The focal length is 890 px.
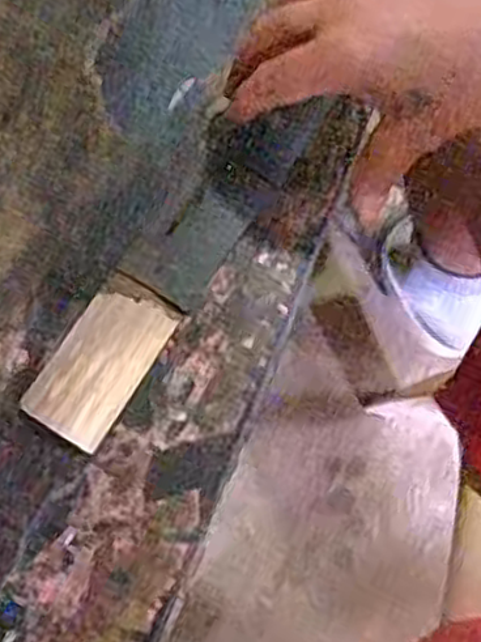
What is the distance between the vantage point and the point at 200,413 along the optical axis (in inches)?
16.85

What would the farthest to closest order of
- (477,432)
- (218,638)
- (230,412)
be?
(218,638) → (477,432) → (230,412)

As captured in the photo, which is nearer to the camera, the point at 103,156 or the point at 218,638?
the point at 103,156

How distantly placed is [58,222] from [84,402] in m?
0.094

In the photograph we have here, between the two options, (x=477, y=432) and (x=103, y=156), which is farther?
(x=477, y=432)

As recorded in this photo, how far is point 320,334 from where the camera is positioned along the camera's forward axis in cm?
98.1

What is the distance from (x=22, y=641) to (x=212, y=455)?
0.116m

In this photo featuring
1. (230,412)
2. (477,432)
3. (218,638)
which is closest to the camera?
(230,412)

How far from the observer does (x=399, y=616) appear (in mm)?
935

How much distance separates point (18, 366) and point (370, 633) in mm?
623

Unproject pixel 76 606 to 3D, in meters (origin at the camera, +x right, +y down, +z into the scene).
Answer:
(-0.074, 0.127, 0.411)

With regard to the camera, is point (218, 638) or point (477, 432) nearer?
point (477, 432)

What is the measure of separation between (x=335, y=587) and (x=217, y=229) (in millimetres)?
600

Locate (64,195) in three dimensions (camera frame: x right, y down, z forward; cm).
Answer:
(-9.2, -6.6, 45.6)

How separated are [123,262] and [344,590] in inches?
23.90

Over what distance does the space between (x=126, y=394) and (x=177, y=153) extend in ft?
0.414

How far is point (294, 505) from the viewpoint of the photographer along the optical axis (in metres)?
0.936

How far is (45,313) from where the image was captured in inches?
17.43

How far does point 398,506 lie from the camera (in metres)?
0.946

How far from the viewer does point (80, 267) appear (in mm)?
445

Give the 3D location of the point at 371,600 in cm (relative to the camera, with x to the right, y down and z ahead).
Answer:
(13.4, 28.5, 94.2)

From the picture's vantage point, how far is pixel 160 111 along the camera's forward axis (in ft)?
1.523

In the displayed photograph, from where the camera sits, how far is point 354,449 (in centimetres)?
96.6
